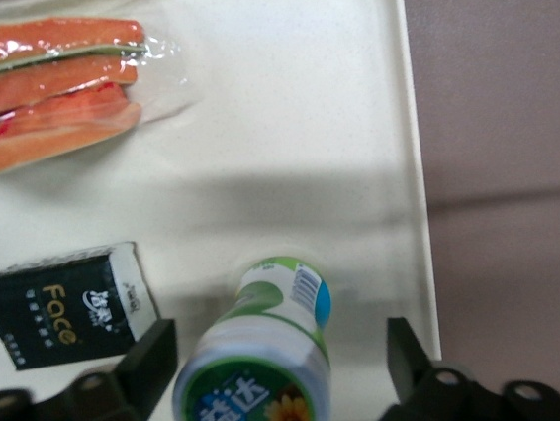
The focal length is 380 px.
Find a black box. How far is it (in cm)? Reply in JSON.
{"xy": [68, 316], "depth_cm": 18.5}
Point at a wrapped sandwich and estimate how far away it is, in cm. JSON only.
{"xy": [57, 74], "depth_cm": 14.6}
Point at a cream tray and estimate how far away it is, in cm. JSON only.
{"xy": [314, 103], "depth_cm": 18.4}
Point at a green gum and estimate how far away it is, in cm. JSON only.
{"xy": [270, 360], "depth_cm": 12.0}
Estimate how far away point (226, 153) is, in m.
0.192
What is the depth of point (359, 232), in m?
0.195
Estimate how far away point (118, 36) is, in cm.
16.9
